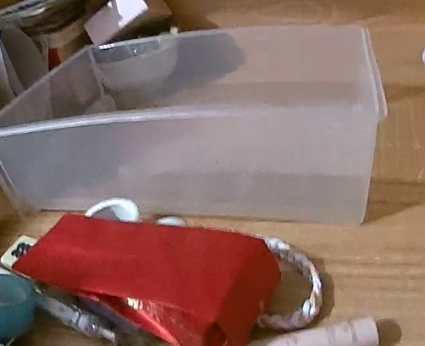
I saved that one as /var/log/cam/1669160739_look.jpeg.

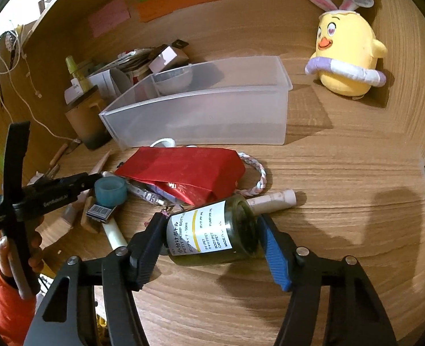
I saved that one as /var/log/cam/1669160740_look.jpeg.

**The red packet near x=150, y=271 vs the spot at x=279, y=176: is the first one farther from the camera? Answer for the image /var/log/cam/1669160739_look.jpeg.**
No

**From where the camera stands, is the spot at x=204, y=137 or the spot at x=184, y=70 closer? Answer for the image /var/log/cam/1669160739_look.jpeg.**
The spot at x=204, y=137

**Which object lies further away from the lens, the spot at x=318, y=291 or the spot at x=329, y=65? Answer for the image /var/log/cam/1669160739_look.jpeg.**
The spot at x=329, y=65

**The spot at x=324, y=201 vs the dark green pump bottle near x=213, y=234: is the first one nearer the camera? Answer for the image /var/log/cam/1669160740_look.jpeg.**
No

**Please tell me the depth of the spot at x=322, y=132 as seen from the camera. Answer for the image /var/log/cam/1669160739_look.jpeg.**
18.9 cm

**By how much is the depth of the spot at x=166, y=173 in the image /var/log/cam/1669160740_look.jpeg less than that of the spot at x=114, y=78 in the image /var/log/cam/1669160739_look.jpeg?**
23.2 cm

